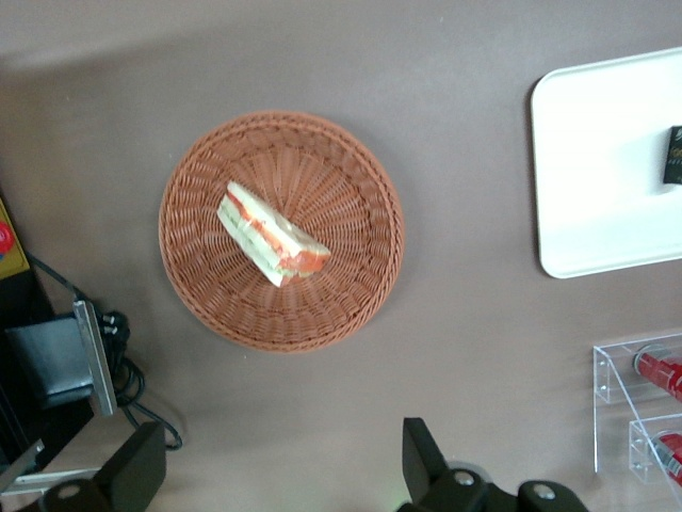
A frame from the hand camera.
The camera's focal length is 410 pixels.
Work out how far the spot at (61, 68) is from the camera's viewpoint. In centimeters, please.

50.0 cm

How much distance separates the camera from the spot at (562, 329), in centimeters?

59.1 cm

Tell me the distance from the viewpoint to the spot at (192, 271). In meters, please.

0.526 m

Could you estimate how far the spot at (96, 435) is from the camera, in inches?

24.5 in

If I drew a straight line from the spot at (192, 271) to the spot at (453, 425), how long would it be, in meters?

0.441 m

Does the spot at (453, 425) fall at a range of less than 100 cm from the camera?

Yes

